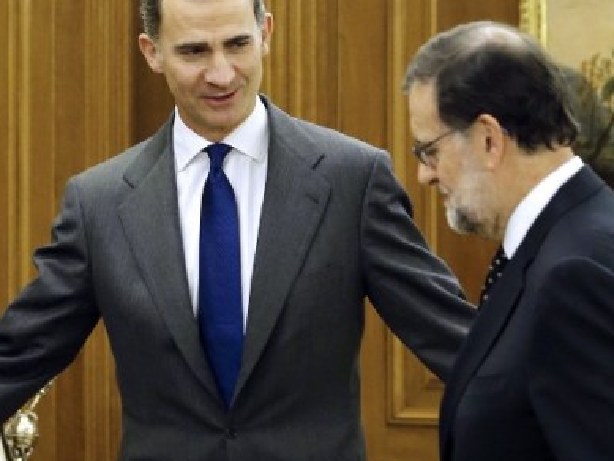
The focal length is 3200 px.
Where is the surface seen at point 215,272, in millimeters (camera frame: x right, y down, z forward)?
(-177, 81, 6195)

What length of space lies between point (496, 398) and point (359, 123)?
6.90 meters

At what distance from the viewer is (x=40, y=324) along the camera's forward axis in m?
6.40

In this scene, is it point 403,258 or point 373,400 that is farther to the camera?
point 373,400

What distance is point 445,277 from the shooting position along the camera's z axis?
249 inches

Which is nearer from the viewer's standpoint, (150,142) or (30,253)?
(150,142)

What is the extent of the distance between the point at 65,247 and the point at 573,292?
2.29 meters

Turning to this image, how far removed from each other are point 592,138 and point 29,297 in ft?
16.1

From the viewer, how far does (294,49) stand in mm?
11422

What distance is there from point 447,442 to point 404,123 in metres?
6.65

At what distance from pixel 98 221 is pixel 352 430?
2.19ft

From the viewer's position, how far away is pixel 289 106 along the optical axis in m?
11.4

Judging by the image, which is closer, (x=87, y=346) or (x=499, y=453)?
(x=499, y=453)

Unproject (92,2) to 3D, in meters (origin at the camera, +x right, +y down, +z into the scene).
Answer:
(-0.76, -0.81, 11.35)

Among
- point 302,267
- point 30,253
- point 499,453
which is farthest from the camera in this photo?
point 30,253

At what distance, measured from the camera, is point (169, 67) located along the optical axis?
248 inches

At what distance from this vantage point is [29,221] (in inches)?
431

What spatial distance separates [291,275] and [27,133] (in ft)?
15.9

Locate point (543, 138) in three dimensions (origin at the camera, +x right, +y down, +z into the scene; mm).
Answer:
(335, -131, 4533)

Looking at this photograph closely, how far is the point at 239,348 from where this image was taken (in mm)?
6128

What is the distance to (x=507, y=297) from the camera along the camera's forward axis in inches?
179

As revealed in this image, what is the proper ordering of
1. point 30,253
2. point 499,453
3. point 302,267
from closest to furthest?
point 499,453
point 302,267
point 30,253

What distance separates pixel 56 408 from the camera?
11.3m
